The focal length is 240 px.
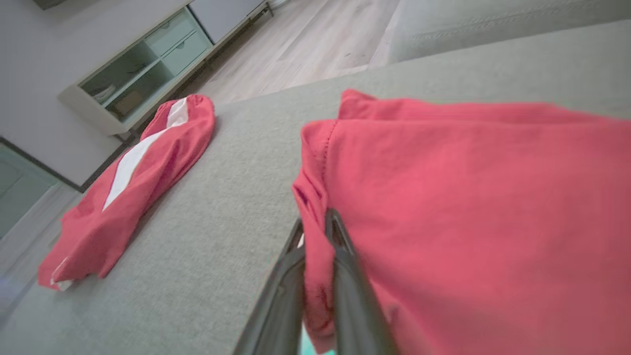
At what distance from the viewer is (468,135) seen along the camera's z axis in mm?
108

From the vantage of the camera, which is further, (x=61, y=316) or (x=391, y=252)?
(x=61, y=316)

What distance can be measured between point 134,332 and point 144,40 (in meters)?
2.091

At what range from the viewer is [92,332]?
189 mm

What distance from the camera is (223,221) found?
0.191 meters

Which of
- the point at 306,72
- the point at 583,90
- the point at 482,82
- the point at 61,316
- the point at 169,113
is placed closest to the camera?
the point at 583,90

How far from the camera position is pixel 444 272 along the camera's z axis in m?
0.092

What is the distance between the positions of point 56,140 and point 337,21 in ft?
6.547

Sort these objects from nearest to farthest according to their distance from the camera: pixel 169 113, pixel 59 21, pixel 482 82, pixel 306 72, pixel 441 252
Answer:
pixel 441 252
pixel 482 82
pixel 169 113
pixel 306 72
pixel 59 21

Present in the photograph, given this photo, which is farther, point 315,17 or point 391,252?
point 315,17

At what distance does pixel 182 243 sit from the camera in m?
0.198

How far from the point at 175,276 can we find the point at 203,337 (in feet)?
0.201

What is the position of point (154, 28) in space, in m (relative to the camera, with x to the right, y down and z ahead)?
(-1.104, -1.155, 1.595)

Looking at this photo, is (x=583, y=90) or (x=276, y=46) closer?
(x=583, y=90)

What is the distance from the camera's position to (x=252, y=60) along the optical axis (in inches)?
71.63

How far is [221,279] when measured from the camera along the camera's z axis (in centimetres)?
15.6

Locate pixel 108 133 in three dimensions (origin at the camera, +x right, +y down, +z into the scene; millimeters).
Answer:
(-1497, -462, 1700)

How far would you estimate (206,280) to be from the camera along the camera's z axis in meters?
0.162

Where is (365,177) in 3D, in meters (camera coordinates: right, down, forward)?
(0.022, -0.009, 0.109)

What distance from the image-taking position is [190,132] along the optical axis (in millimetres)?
293

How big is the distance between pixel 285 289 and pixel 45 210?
2784 mm

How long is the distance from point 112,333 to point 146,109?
6.343 ft

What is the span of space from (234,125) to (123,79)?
205.5cm
